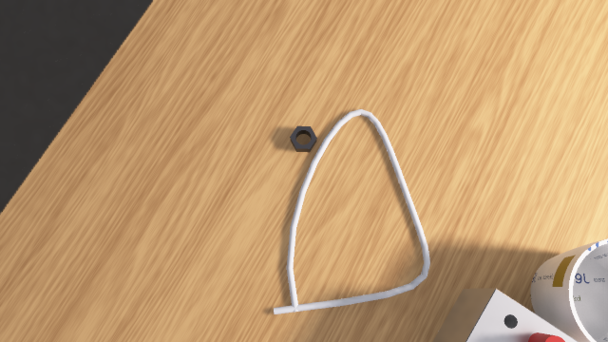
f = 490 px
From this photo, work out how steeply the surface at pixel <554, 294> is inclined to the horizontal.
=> Around 86°.
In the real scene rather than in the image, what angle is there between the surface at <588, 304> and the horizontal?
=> Around 0°.
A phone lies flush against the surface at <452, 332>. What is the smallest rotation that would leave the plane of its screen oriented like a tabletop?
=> Around 90°.
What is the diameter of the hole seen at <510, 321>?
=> Around 0.9cm.
